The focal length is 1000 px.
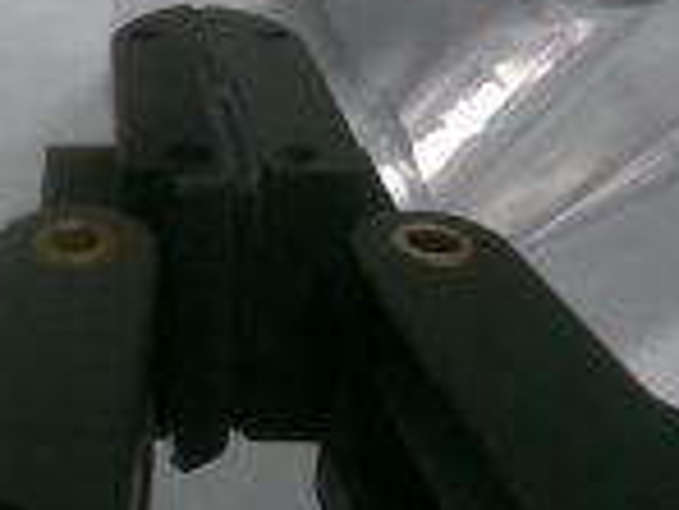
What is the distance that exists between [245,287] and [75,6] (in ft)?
0.304

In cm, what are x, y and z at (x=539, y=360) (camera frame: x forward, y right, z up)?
(7.3, 1.3, -0.7)

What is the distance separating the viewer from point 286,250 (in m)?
0.090

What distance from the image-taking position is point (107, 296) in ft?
0.241

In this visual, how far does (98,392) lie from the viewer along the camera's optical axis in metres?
0.064

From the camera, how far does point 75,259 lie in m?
0.077

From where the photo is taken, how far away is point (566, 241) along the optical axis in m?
0.173

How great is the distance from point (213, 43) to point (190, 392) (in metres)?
0.043

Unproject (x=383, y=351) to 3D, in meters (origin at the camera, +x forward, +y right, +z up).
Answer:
(0.078, 0.003, -0.007)

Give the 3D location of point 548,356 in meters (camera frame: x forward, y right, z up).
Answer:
(0.073, 0.014, -0.007)

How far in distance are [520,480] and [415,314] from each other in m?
0.017

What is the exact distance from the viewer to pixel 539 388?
70 millimetres

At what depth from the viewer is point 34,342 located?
67 mm

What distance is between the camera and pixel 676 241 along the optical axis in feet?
0.586

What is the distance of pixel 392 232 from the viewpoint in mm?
86

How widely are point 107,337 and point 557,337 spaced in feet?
0.104

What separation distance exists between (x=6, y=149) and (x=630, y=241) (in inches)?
4.04
